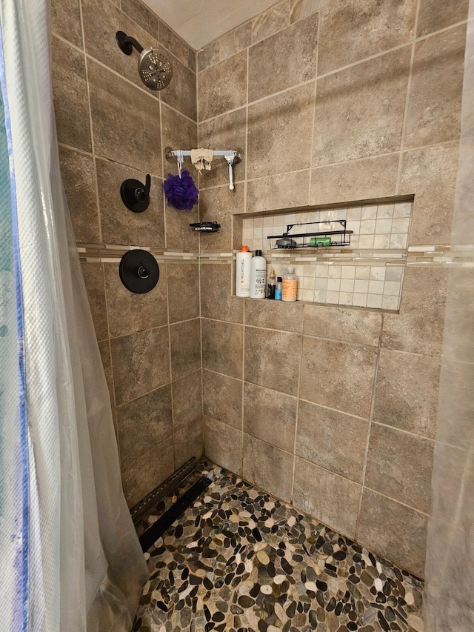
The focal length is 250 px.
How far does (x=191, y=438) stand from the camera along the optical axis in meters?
1.40

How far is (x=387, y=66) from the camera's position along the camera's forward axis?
780 millimetres

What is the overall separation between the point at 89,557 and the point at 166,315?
0.83m

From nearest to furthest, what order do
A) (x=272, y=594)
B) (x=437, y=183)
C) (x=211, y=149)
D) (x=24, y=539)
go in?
(x=24, y=539), (x=437, y=183), (x=272, y=594), (x=211, y=149)

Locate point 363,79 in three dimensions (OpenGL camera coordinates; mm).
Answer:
(412, 772, -820)

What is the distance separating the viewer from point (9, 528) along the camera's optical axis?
0.50m

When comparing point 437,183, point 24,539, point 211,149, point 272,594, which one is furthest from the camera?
point 211,149

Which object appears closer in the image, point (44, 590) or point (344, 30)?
point (44, 590)

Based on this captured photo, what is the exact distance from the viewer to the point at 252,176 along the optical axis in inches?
42.8

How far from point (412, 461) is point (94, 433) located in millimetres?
1072

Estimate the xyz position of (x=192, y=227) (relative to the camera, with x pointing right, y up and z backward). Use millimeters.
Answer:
(-214, 424, -1199)

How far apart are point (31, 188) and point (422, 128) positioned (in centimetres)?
103

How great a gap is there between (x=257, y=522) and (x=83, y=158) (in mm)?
1616

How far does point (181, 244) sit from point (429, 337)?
3.44 feet

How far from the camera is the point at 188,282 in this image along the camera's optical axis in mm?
1257

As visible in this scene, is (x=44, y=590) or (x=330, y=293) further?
(x=330, y=293)

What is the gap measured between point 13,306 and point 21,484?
36 centimetres

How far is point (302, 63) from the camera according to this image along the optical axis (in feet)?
3.01

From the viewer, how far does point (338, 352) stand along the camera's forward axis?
981 mm

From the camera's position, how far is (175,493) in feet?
4.24

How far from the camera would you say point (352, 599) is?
889 mm

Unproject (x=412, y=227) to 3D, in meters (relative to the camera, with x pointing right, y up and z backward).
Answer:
(0.56, 0.28, -0.80)

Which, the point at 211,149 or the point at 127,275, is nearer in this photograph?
the point at 127,275
